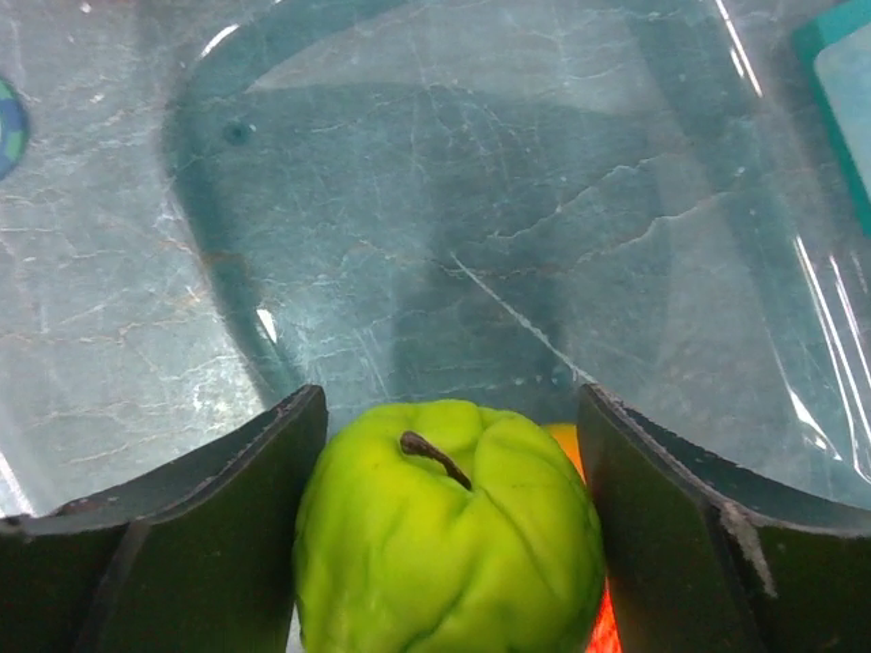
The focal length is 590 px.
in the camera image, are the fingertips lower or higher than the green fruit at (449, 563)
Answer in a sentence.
The fingertips are higher in the camera image.

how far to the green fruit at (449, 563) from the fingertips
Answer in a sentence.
Measured at the fingertips, my distance to the green fruit at (449, 563) is 2.3 inches.

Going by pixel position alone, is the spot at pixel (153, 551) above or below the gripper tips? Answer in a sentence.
The spot at pixel (153, 551) appears below the gripper tips in the photo.

